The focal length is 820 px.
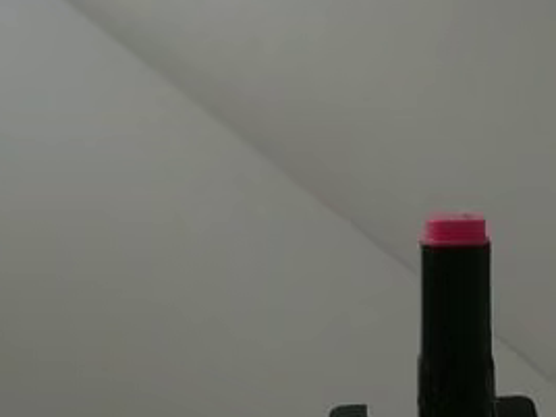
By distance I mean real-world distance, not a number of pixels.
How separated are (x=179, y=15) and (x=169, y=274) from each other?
30.3 centimetres

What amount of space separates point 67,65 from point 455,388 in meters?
0.84

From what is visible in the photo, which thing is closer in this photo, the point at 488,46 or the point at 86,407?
the point at 488,46

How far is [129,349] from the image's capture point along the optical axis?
880 millimetres

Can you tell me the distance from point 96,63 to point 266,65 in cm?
32.3

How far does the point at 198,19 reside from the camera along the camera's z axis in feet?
2.27

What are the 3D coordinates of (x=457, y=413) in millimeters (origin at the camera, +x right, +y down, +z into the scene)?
(34, 39, 151)

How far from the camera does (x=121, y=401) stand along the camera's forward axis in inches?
34.14

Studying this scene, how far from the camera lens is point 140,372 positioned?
0.88m

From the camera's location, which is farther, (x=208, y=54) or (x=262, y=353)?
(x=262, y=353)

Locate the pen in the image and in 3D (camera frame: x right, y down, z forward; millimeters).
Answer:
(457, 395), at (34, 35, 151)

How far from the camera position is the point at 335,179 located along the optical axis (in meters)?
0.82

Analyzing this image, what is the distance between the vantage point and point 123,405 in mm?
866

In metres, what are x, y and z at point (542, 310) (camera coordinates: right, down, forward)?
(0.237, 0.092, 0.711)

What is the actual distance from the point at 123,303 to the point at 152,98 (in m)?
0.23

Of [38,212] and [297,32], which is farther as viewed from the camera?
[38,212]

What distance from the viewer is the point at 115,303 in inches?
34.92

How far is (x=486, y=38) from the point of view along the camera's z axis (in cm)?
40.5
